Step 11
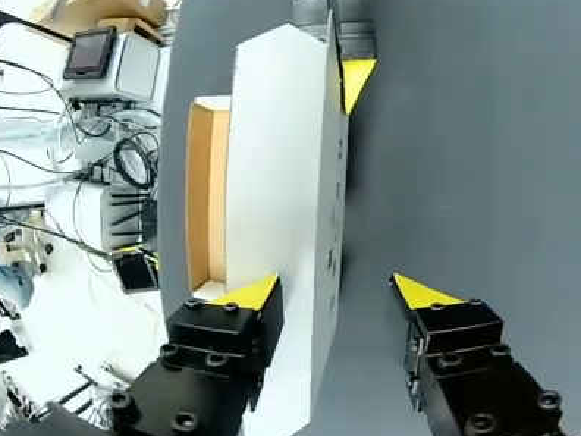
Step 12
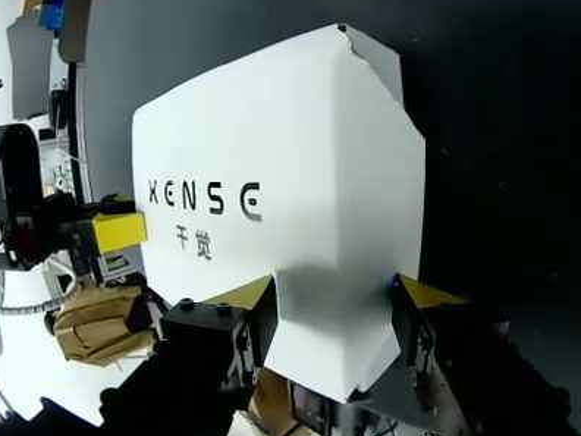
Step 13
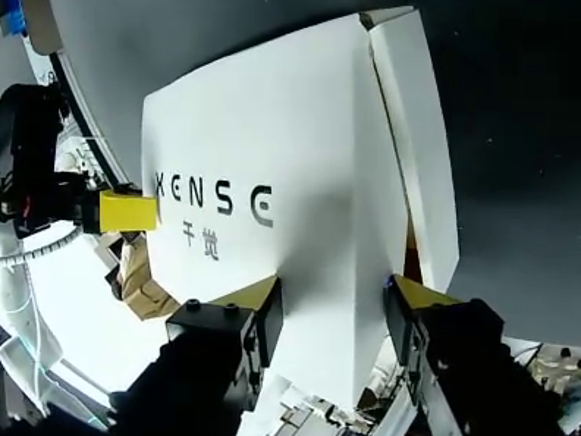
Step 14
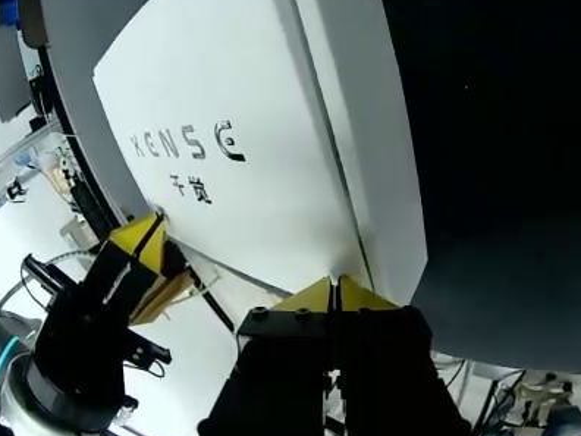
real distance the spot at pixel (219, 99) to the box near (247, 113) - 1 cm.
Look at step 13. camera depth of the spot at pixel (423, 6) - 9 cm.
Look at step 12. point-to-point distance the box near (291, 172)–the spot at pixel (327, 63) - 4 cm.
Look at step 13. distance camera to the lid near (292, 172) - 11 cm.
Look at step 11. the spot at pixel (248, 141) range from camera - 12 cm.
